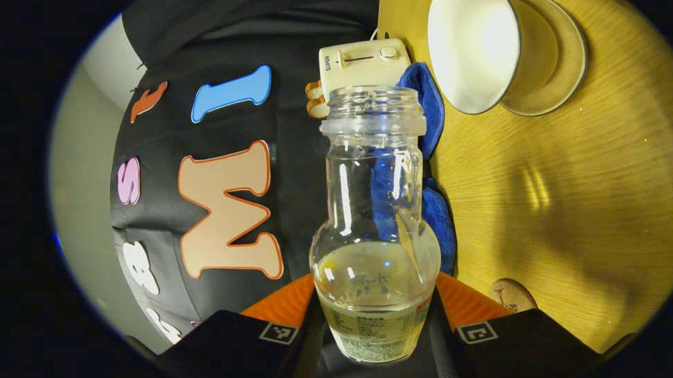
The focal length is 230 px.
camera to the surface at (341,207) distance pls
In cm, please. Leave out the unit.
8.4
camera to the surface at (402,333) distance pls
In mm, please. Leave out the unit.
78
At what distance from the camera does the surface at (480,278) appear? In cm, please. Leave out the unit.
21.0
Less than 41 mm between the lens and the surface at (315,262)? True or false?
False.
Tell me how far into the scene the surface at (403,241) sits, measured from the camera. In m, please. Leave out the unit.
0.079
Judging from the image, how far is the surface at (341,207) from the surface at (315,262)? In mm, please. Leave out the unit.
30
